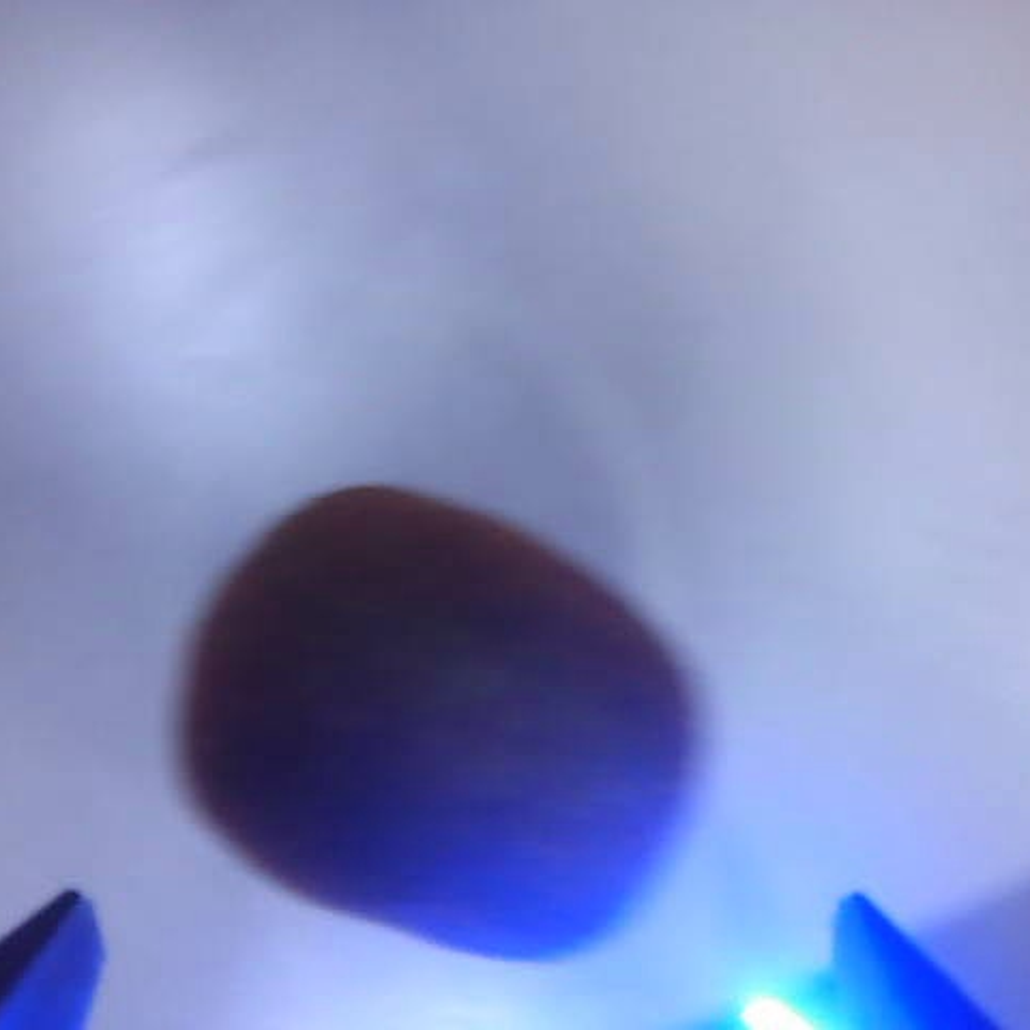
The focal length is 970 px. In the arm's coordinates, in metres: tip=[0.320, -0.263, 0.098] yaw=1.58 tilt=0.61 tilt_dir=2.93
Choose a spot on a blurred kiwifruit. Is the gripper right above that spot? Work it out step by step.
Blurred kiwifruit: at (436, 719)
Going straight down, the gripper lands at: (435, 776)
Gap right in the picture: about 0.000 m
Gap up in the picture: about 0.009 m
Picture right, in the arm's axes = (cos(yaw), sin(yaw)) = (cos(1.58), sin(1.58)) = (-0.009, 1.000)
Picture up, in the arm's axes = (-sin(yaw), cos(yaw)) = (-1.000, -0.009)
Move = gap right * picture right + gap up * picture up = 0.000 * (-0.009, 1.000) + 0.009 * (-1.000, -0.009) = (-0.009, 0.000) m
Target = tip + move = (0.320, -0.263) + (-0.009, 0.000) = (0.311, -0.263) m
Distance to move = sqrt((-0.009)^2 + 0.000^2) = 0.009 m
Lined up (within 0.02 m)? 0.009 < 0.02, so yes
